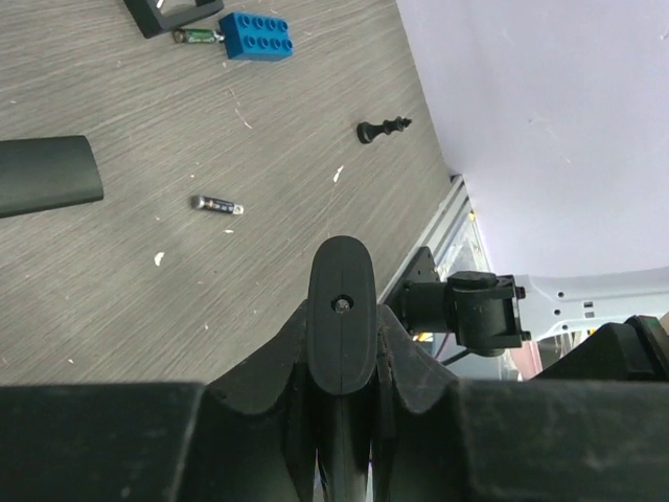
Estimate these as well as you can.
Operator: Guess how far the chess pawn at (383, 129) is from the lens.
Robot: 51.3 cm
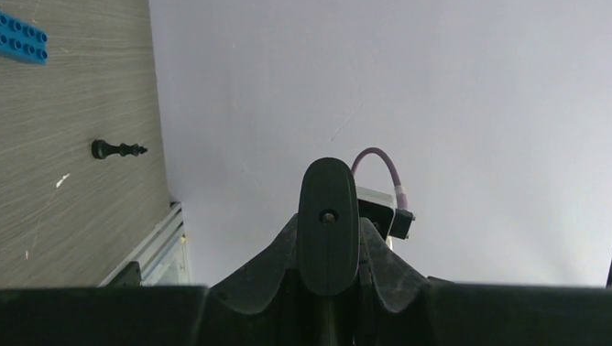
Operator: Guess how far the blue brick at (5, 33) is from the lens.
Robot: 35.7 cm
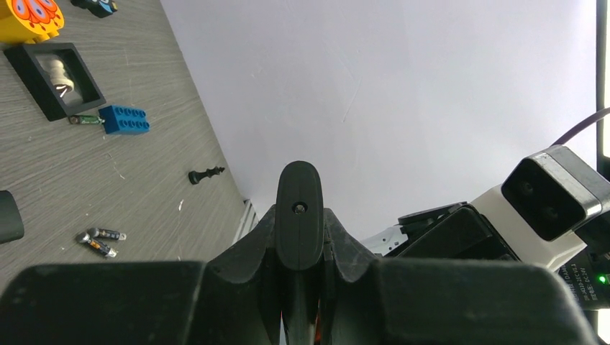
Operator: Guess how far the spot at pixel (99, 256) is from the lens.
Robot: 31.6 cm
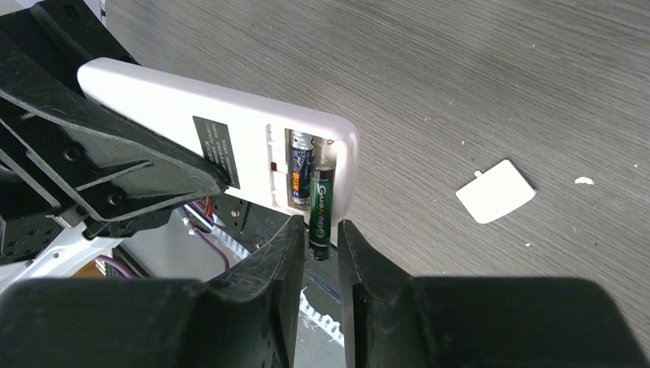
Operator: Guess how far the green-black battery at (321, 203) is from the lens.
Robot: 13.7 cm
